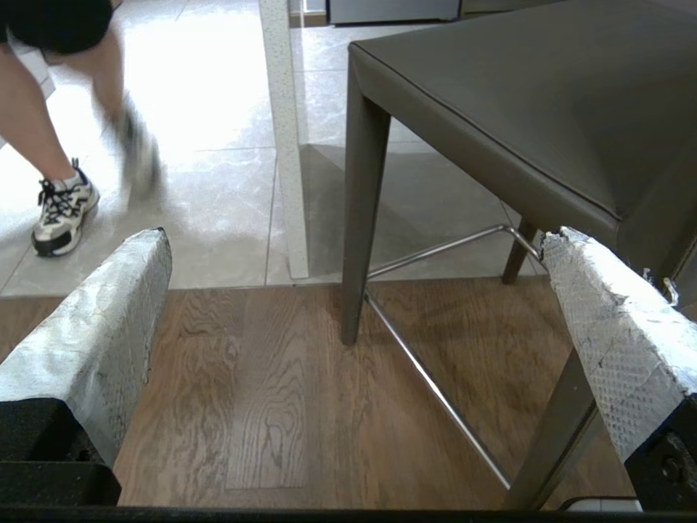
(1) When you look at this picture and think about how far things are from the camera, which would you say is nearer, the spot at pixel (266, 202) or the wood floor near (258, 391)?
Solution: wood floor near (258, 391)
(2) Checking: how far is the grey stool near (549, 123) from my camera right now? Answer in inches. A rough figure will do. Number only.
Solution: 16
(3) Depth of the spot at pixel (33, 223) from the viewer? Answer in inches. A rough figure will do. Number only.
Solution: 45
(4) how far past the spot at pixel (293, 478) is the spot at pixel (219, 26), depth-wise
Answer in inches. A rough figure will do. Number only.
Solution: 59
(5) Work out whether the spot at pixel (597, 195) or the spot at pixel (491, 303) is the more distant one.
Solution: spot at pixel (491, 303)
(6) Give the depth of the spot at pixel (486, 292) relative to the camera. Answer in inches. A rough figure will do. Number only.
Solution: 40
